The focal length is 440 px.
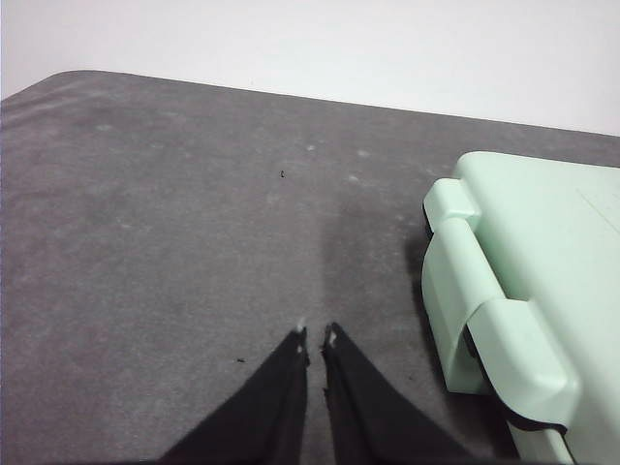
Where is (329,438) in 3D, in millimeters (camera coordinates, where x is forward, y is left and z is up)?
(225, -6, -105)

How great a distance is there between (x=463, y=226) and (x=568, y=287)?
0.07 m

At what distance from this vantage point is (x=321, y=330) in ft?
0.93

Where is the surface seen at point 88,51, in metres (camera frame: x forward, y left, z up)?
(0.661, 0.342, 0.271)

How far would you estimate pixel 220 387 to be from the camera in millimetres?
242

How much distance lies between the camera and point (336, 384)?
9.7cm

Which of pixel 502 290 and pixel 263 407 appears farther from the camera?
pixel 502 290

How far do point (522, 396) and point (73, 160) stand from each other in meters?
0.43

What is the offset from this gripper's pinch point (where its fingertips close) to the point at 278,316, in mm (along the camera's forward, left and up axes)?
(168, 27, -26)

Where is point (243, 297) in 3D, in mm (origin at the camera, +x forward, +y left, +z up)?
(302, 51, -45)

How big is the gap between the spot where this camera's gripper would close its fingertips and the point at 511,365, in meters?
0.10

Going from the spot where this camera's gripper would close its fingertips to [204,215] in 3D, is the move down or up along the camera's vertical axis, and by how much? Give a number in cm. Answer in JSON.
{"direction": "up", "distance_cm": 4.5}

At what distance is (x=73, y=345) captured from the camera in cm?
25.3

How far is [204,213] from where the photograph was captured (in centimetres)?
38.3

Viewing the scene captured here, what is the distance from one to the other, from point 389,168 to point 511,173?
208mm

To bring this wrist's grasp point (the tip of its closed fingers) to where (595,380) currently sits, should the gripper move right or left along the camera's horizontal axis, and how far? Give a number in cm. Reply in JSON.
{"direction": "right", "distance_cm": 10.2}

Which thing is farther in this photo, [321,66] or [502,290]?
[321,66]

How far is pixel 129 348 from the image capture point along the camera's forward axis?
0.26m

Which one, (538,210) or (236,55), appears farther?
(236,55)

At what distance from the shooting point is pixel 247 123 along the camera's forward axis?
574 mm

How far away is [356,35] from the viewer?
2.113ft

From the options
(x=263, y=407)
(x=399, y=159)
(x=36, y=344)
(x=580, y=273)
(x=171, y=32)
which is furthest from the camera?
(x=171, y=32)

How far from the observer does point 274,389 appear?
86 mm

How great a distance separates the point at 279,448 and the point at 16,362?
22.4cm

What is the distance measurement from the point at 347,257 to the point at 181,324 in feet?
0.46

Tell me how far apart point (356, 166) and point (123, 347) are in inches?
12.80

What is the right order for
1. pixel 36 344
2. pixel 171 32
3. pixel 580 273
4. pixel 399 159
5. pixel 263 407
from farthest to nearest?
1. pixel 171 32
2. pixel 399 159
3. pixel 36 344
4. pixel 580 273
5. pixel 263 407
